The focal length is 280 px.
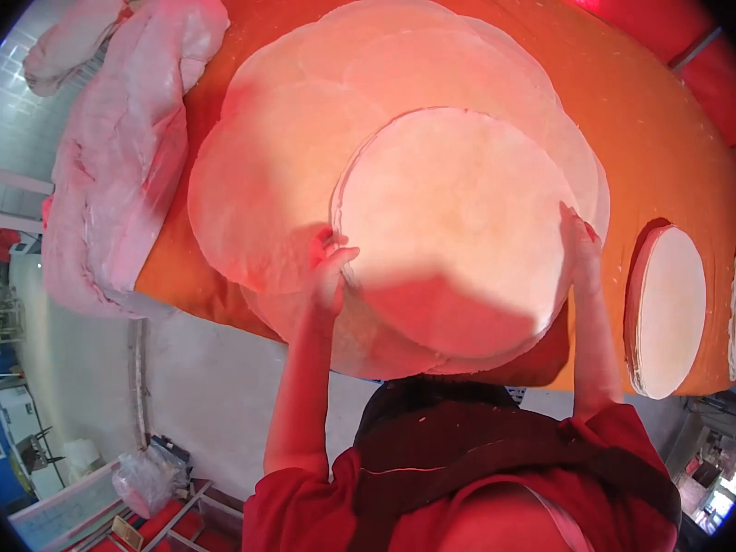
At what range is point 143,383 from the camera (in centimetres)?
118.7

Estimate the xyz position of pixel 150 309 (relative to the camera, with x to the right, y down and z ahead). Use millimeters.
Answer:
(-648, 99, 658)

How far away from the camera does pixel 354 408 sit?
3.748 ft

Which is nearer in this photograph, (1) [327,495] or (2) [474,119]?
(1) [327,495]

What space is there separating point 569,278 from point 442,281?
209mm

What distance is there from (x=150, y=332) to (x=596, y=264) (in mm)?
1842

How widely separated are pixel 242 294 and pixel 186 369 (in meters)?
1.28

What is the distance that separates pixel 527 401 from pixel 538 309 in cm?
97.3

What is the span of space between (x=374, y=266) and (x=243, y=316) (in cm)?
22.5

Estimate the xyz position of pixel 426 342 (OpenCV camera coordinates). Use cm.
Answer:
(8.3, 9.3, 38.6)

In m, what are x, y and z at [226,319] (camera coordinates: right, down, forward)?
(-0.237, 0.073, 0.429)

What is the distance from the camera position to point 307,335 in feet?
1.00

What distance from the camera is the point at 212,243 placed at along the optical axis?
16.53 inches

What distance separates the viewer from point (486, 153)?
1.267 feet

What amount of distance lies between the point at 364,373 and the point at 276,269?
0.660 feet

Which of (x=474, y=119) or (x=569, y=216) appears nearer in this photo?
(x=569, y=216)

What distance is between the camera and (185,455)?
3.769 feet

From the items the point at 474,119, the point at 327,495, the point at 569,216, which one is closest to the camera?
the point at 327,495

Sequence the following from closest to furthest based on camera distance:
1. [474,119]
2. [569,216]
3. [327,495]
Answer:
[327,495] < [569,216] < [474,119]

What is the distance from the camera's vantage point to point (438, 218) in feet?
1.27

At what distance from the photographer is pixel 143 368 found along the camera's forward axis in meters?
1.20

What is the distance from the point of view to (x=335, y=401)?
45.82 inches
